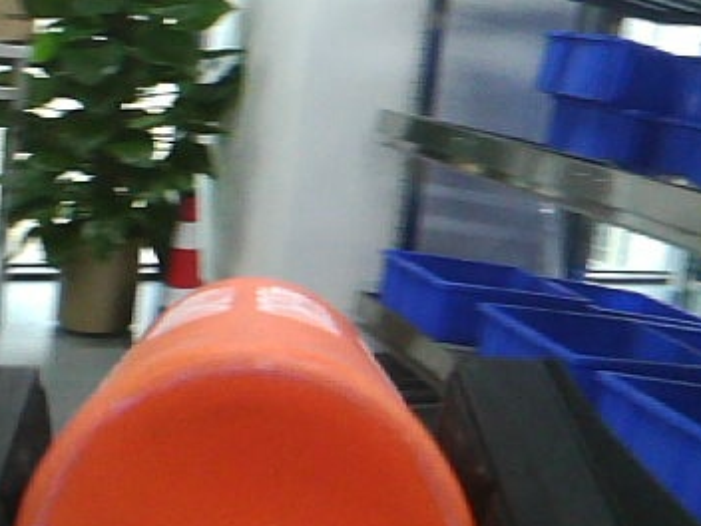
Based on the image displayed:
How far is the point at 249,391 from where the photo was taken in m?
0.087

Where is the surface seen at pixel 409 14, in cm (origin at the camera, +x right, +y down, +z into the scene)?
(16.4, -67.8, 269.6)

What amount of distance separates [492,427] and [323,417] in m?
0.018

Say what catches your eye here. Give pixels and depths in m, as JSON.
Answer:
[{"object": "orange cylindrical capacitor", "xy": [247, 477], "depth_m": 0.087}]

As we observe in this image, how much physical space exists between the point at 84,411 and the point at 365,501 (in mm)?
26

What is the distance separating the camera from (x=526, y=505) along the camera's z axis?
88 mm

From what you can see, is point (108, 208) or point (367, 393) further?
point (108, 208)

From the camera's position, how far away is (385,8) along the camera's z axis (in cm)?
266.5

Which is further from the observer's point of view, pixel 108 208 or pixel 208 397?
pixel 108 208

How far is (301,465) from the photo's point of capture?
0.288ft

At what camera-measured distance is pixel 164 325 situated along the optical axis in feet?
0.345

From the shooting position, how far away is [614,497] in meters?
0.090

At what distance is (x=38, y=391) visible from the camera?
0.332 ft

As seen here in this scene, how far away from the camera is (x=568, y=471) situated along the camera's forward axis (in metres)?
0.093

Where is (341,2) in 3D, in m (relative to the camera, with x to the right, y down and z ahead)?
(-0.020, -0.705, 2.649)

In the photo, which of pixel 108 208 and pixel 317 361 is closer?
pixel 317 361

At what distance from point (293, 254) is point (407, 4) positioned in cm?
74.9
